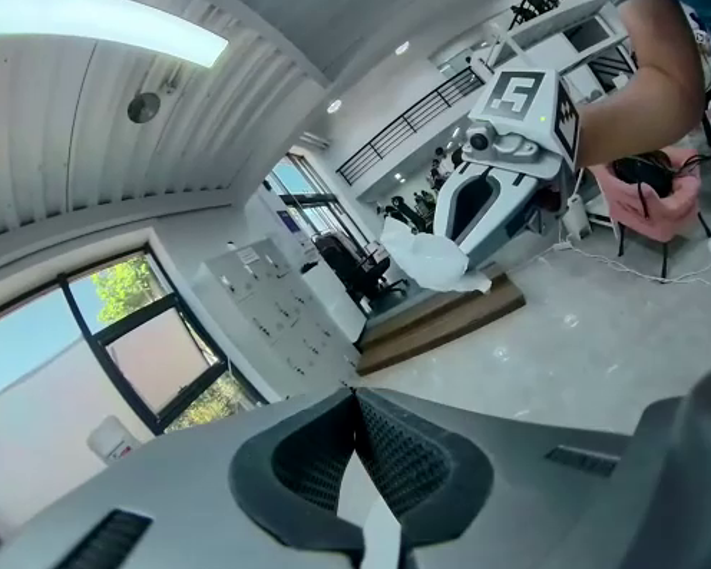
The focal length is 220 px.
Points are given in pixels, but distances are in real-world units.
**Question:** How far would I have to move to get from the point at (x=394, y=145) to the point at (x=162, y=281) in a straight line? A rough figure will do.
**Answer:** Roughly 735 cm.

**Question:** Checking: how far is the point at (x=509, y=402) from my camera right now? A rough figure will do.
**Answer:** Roughly 110 cm.

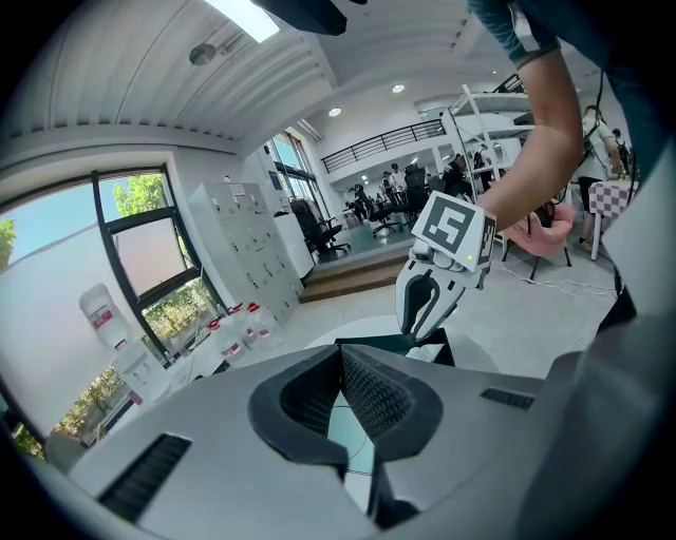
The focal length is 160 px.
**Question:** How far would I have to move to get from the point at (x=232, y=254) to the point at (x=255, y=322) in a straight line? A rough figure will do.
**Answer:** Roughly 76 cm.

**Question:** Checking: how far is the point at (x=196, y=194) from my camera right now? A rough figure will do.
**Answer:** Roughly 137 cm.

